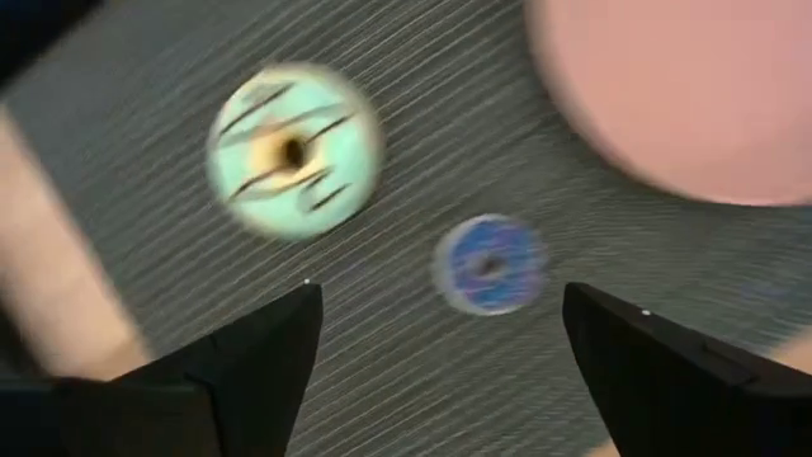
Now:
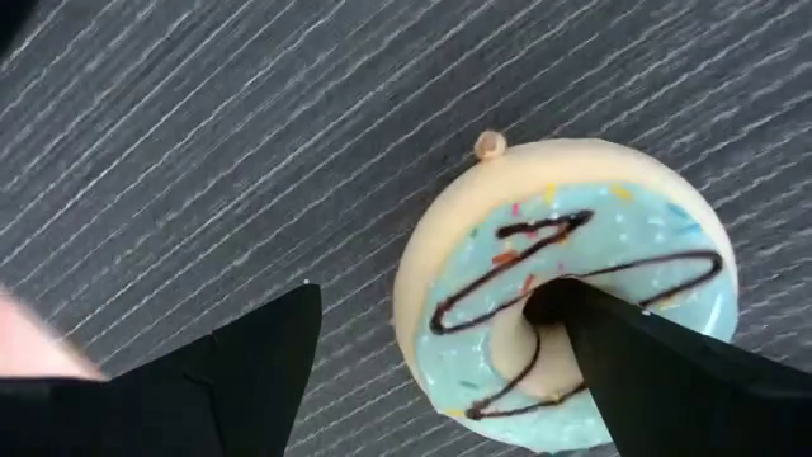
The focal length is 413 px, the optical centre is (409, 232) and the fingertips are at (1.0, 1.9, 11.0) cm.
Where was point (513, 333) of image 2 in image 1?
[265, 154]
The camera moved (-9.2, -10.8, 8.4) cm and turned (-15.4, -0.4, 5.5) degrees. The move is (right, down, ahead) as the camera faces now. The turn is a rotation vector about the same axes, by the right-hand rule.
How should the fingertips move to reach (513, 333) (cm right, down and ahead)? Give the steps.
In image 1: (265, 154)
Lens distortion: small
Without the rotation = (265, 154) rotated by (15.4, 0.4, -5.5) degrees = (243, 46)
Shift in y = 46 - 333 = -287 px
Pixels from centre = 46 - 232 = -186 px
Depth = (focal length * move down - pixels from centre * move ahead) / shift = (413 * (-10.8) - (-186) * 8.4) / (-287) = (-4460.4 - (-1562.4)) / (-287) = -2898 / (-287) = 10.1 cm
Right of the camera = (x - centre x) * depth / focal length = (513 - 409) * 10.1 / 413 = 2.5 cm
Down from the camera = (y - centre y) * depth / focal length = (333 - 232) * 10.1 / 413 = 2.5 cm
Offset = (right, down, depth) - fingertips = (2.5, 2.5, 10.1) - (1.0, 1.9, 11.0) = (1.5, 0.6, -0.9) cm
Between the fingers? yes
